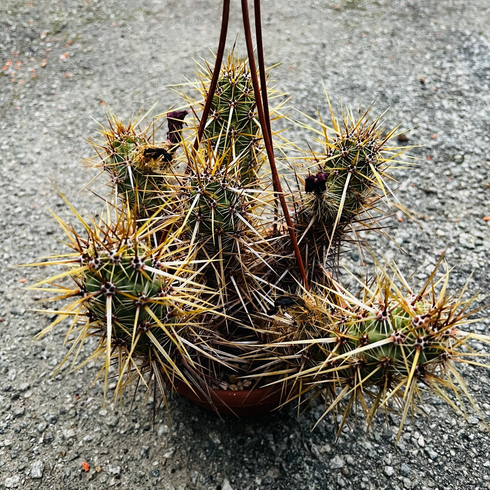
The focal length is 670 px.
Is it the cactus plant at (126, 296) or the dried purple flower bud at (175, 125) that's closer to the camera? the cactus plant
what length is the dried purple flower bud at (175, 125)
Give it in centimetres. approx. 3.9 cm
